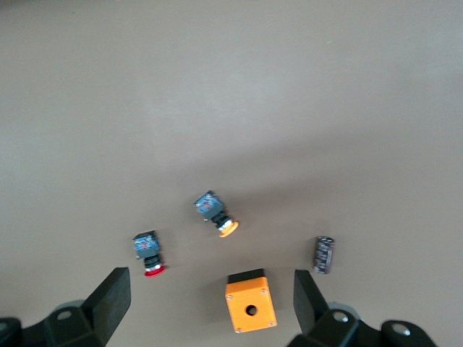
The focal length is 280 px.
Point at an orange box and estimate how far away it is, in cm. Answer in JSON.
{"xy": [248, 296], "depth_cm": 47.4}
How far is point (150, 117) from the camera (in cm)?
48.3
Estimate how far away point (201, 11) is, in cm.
45.1
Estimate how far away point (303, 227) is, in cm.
51.3
